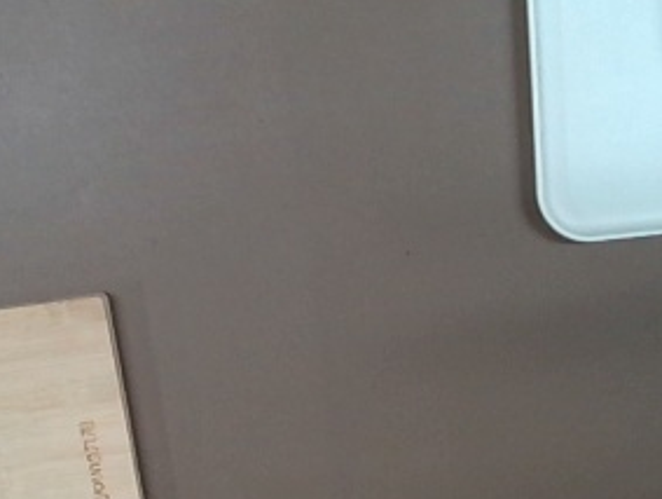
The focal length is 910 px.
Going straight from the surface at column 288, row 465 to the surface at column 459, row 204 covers twenty-one centimetres.
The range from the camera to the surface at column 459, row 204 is sixty-one centimetres.
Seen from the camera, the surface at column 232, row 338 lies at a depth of sixty-one centimetres.
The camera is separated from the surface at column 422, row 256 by sixty-one centimetres.
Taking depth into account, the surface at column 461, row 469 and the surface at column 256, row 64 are thirty-one centimetres apart.
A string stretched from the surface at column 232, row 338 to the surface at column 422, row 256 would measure fourteen centimetres.
